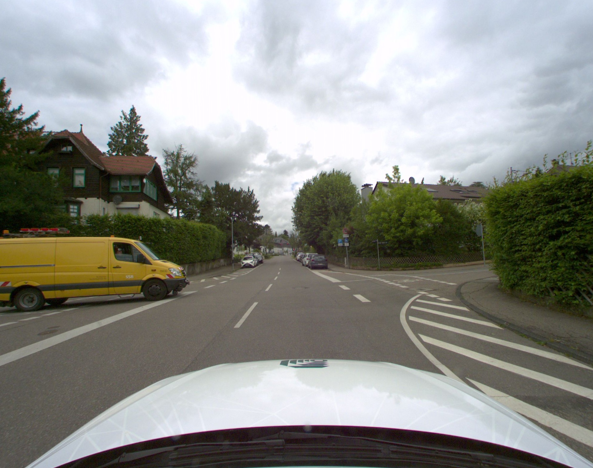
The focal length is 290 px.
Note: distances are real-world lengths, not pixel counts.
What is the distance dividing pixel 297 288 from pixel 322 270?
52.7 ft

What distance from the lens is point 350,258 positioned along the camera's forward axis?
28742 millimetres

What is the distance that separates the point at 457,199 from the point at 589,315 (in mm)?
26184

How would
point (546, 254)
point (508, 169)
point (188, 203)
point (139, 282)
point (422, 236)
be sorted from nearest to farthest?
1. point (546, 254)
2. point (508, 169)
3. point (139, 282)
4. point (422, 236)
5. point (188, 203)

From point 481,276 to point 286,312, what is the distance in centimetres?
1079

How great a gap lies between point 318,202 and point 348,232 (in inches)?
631

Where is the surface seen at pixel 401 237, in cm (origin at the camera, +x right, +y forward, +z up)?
(855, 2338, -33)

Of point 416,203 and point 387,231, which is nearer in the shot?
point 416,203

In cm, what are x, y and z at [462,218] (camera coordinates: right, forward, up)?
(1353, 2350, 118)

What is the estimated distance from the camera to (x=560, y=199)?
587 cm

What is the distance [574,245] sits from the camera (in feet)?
18.1

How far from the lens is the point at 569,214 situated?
18.5ft

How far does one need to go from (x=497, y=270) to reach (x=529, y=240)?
1.51 m

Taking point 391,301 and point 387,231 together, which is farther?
point 387,231

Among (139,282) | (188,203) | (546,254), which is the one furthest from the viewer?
(188,203)

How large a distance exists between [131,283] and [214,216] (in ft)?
90.7

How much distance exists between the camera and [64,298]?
375 inches

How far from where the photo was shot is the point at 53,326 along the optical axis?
6.82m

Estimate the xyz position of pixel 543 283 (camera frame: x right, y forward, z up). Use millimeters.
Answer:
(5360, 6166, -1071)

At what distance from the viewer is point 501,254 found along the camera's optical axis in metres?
7.55

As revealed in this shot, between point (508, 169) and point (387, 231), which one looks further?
point (387, 231)

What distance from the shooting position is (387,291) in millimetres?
10231

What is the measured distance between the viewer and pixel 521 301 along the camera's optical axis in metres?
7.13
